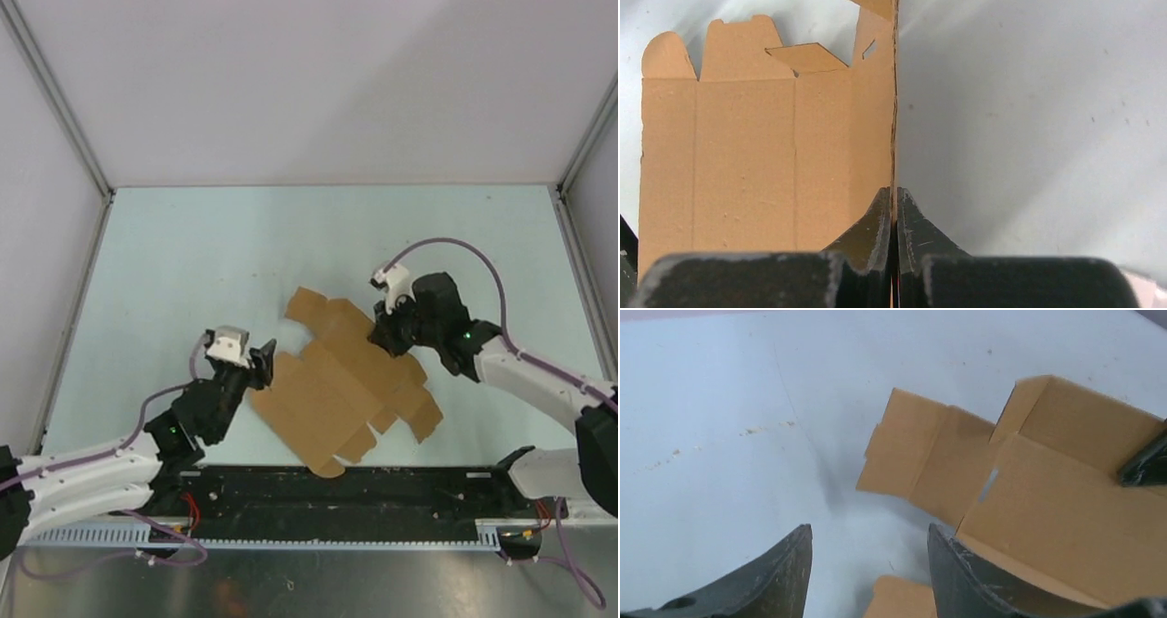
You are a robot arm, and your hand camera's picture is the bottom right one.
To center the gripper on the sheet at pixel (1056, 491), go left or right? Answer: It's right for the sheet at pixel (1056, 491).
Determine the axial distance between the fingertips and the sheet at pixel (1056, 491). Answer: About 3.2 in, forward only.
